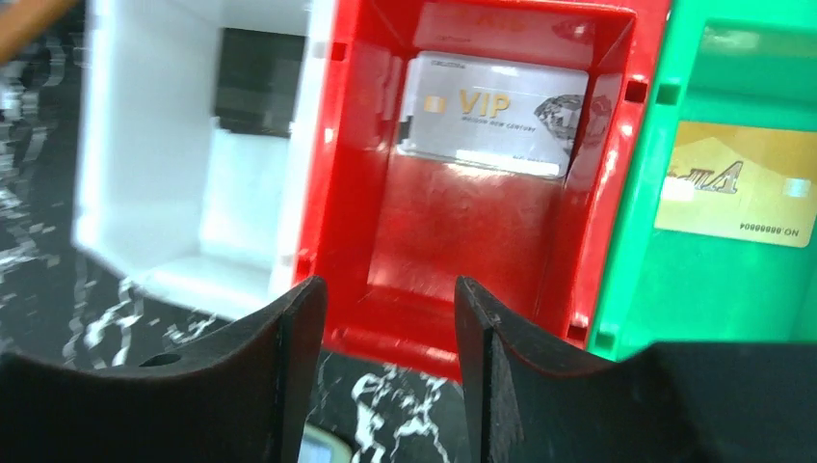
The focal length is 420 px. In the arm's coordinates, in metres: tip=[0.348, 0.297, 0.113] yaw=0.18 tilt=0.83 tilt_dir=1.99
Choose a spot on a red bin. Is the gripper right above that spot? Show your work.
Red bin: pixel (352, 145)
Spot straight below the gripper: (436, 254)
Offset right in the picture ≈ -0.026 m
Offset up in the picture ≈ 0.056 m
Picture right, in the arm's axes = (cos(yaw), sin(yaw)) = (cos(0.18), sin(0.18)) = (0.984, 0.179)
Picture up, in the arm's axes = (-sin(yaw), cos(yaw)) = (-0.179, 0.984)
Move = offset right * picture right + offset up * picture up = -0.026 * (0.984, 0.179) + 0.056 * (-0.179, 0.984) = (-0.036, 0.050) m
Target = tip + move = (0.348, 0.297) + (-0.036, 0.050) = (0.312, 0.347) m
Length of the move = sqrt((-0.036)^2 + 0.050^2) = 0.062 m
Lined up (within 0.02 m)? 0.062 >= 0.02, so no
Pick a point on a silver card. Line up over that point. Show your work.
Silver card: pixel (491, 117)
Spot straight below the gripper: (436, 254)
Offset right in the picture ≈ 0.032 m
Offset up in the picture ≈ 0.075 m
Picture right, in the arm's axes = (cos(yaw), sin(yaw)) = (cos(0.18), sin(0.18)) = (0.984, 0.179)
Picture up, in the arm's axes = (-sin(yaw), cos(yaw)) = (-0.179, 0.984)
Move = offset right * picture right + offset up * picture up = 0.032 * (0.984, 0.179) + 0.075 * (-0.179, 0.984) = (0.018, 0.080) m
Target = tip + move = (0.348, 0.297) + (0.018, 0.080) = (0.366, 0.377) m
Length of the move = sqrt(0.018^2 + 0.080^2) = 0.082 m
Lined up before the move (within 0.02 m)? 0.082 >= 0.02, so no
